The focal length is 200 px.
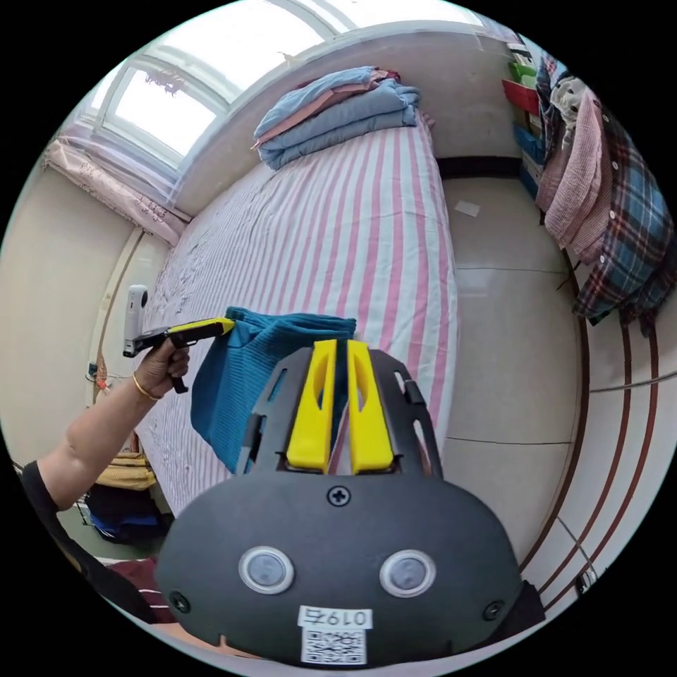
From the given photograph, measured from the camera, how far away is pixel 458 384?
738mm

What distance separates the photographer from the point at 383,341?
0.852 ft

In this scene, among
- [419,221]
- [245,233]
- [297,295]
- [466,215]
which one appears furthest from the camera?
[466,215]

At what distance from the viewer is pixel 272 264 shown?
16.95 inches

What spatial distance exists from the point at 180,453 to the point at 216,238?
0.957 m

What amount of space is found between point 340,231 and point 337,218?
0.044 metres

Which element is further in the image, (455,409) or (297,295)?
(455,409)

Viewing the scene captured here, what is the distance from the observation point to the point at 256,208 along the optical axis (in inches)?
23.41

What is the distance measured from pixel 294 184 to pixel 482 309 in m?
0.902

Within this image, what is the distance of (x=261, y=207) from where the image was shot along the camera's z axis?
0.563 metres

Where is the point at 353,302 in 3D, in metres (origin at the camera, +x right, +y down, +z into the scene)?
(0.018, -0.065, 0.295)

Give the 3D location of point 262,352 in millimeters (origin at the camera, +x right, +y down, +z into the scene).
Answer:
(-123, 12, 292)

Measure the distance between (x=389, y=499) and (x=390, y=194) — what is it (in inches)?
16.92

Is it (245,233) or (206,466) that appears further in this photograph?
(245,233)

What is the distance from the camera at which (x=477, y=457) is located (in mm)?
615

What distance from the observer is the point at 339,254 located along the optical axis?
33.2cm

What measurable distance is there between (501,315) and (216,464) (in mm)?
1160

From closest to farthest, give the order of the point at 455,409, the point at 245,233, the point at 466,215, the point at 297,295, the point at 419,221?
the point at 419,221, the point at 297,295, the point at 245,233, the point at 455,409, the point at 466,215

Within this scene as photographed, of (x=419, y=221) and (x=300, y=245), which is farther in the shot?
(x=300, y=245)

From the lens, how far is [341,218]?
0.350 m

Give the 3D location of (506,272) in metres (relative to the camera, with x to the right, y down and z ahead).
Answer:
(0.795, -0.348, 0.721)

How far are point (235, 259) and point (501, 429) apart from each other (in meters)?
1.174

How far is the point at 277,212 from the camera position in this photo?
1.592 feet
